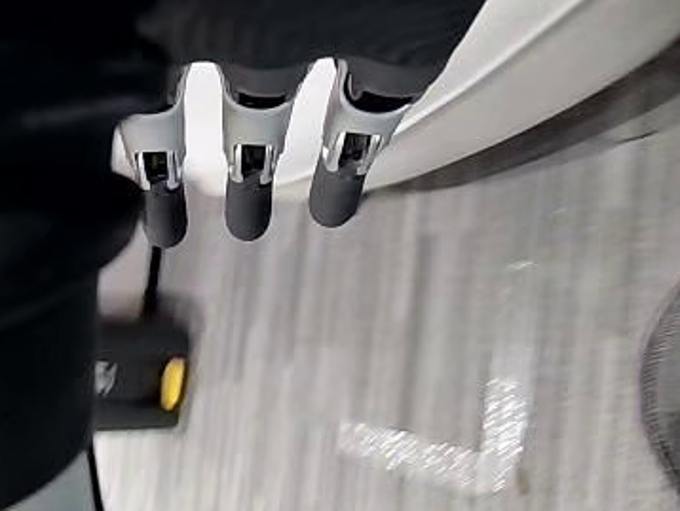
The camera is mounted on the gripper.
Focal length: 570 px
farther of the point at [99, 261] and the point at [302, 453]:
The point at [302, 453]
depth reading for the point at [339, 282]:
114 cm
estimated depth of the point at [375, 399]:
101 cm
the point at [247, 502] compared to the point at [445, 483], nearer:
The point at [445, 483]
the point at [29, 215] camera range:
5 cm
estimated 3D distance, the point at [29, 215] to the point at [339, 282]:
109 cm
